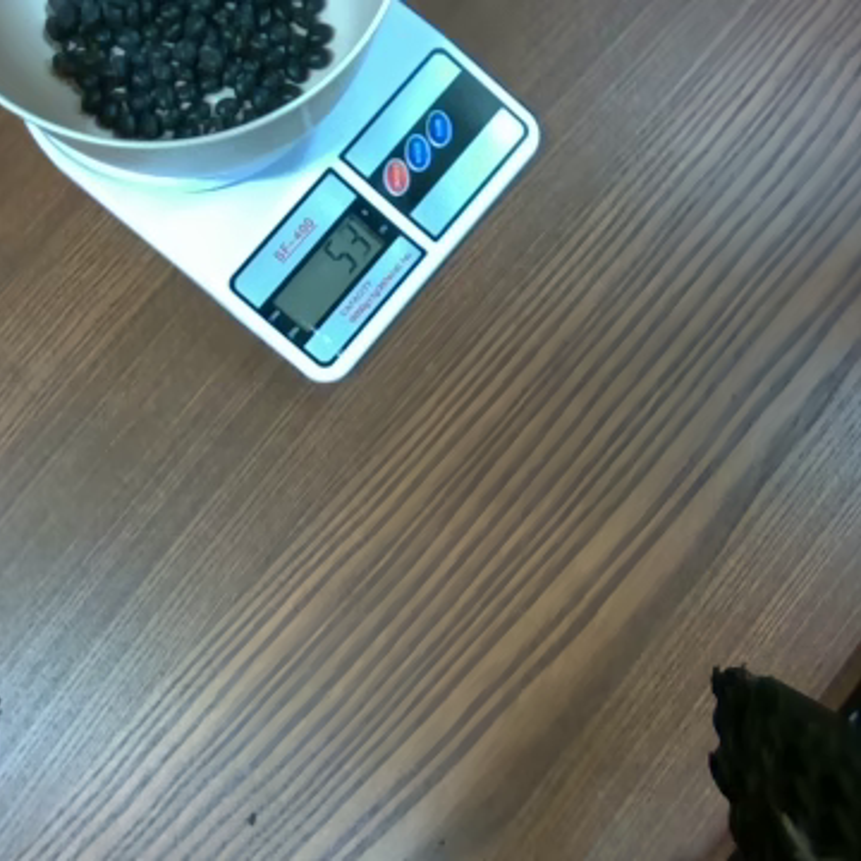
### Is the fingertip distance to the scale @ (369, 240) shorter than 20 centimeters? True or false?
false

